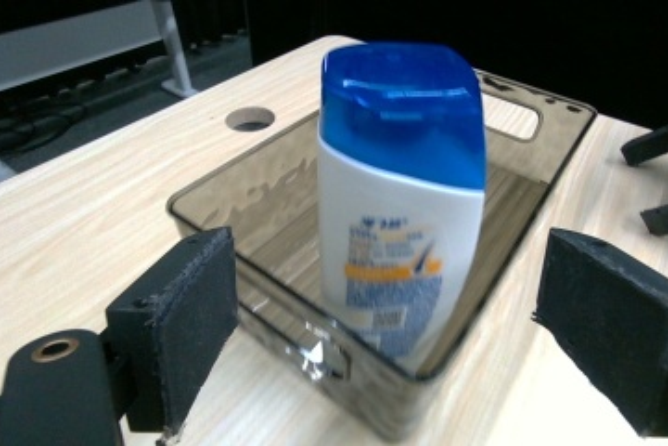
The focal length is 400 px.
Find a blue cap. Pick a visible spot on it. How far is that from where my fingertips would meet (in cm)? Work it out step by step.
Where the fingertips would meet: at (386, 249), depth: about 11.4 cm
Blue cap: at (403, 110), depth: about 9.9 cm
Ahead = object depth - fingertip depth = 9.9 - 11.4 = -1.5 cm
Right of the fingertips: about 0.3 cm
Down from the fingertips: about -3.5 cm
Straight-line distance = sqrt(ahead^2 + right^2 + down^2) = sqrt((-1.5)^2 + 0.3^2 + (-3.5)^2) = 3.8 cm
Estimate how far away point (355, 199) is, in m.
0.120
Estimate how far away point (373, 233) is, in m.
0.126
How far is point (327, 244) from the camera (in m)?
0.141
